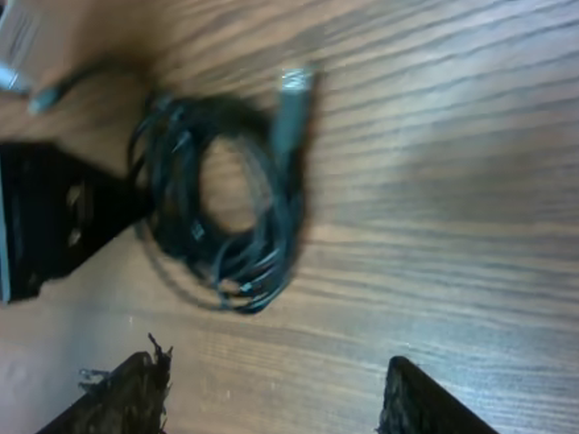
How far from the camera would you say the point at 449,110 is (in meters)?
0.198

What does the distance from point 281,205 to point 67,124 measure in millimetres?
188

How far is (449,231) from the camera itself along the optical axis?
0.697 ft

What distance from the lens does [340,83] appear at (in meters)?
0.217

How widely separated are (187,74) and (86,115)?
9.7 centimetres

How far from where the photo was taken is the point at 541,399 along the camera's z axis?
0.214 m

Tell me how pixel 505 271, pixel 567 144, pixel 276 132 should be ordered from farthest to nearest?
pixel 276 132
pixel 505 271
pixel 567 144

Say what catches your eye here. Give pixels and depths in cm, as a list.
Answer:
- silvery plug [293, 98]: 22.8 cm

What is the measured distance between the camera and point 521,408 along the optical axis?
0.719 ft

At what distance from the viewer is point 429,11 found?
0.191m

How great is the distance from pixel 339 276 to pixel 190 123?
0.414 feet

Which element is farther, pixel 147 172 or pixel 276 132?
pixel 147 172

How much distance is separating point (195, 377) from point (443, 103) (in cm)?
25.8

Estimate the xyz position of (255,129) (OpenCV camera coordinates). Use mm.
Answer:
(-19, -49, 242)

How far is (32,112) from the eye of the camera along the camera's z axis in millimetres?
328

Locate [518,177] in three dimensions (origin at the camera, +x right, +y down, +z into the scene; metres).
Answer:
(0.102, -0.018, 0.193)

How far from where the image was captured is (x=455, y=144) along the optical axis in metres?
0.200
